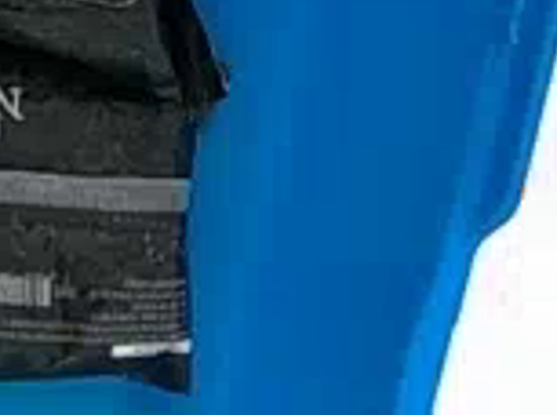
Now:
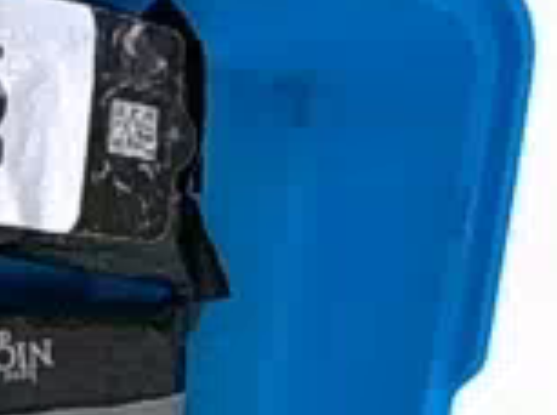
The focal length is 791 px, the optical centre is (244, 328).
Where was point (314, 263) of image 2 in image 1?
[318, 93]
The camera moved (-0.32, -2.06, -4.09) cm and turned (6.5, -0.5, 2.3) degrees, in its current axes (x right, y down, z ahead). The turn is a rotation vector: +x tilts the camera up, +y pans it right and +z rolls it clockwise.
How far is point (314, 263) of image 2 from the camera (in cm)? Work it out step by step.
Same point in image 1: (318, 93)
Lens distortion: small
Without the rotation = (318, 93) rotated by (-6.5, 0.5, -2.3) degrees = (315, 185)
Shift in y = 185 - 263 = -78 px
Pixels from centre = 185 - 328 = -143 px
Depth = (focal length * move down - pixels from centre * move ahead) / shift = (791 * (-2.06) - (-143) * (-4.09)) / (-78) = (-1629.46 - 584.87) / (-78) = -2214.33 / (-78) = 28.4 cm
